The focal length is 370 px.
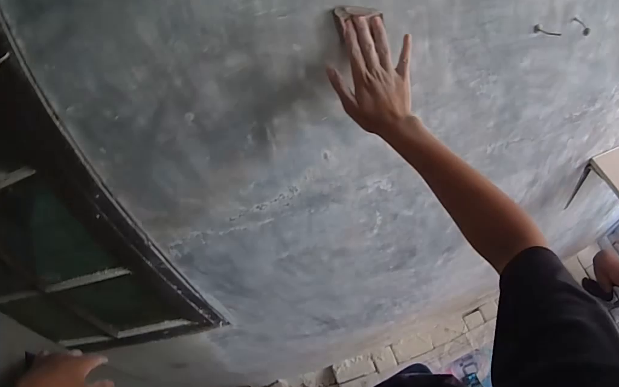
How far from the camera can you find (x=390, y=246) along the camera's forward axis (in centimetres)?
99.2

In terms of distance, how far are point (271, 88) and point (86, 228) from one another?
1.606 ft

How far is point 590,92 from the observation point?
703 mm

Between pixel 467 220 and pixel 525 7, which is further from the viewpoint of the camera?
pixel 525 7

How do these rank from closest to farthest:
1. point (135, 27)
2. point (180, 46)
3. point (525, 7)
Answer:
point (135, 27), point (180, 46), point (525, 7)

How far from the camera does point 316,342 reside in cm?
144.8

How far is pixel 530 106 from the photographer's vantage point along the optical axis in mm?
692

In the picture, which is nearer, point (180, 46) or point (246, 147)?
point (180, 46)

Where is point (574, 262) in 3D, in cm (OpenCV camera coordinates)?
(163.4, 47.1, 185.9)

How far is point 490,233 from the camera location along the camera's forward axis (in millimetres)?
409

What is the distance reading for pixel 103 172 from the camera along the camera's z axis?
565 mm

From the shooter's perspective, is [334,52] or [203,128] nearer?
[334,52]

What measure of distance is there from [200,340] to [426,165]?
42.09 inches

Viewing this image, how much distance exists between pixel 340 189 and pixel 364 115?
26.7 centimetres

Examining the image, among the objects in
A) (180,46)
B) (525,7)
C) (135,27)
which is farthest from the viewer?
(525,7)

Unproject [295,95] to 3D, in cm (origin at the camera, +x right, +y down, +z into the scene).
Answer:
(-2.4, -14.7, 54.6)

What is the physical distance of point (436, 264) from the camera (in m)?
1.201

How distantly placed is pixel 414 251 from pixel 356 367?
1.031m

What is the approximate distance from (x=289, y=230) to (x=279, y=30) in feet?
1.520

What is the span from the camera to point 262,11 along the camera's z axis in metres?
0.429

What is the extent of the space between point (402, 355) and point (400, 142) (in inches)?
65.21

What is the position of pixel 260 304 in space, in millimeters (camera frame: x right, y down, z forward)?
(-151, 331, 1069)

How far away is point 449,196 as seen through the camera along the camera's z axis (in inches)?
17.62
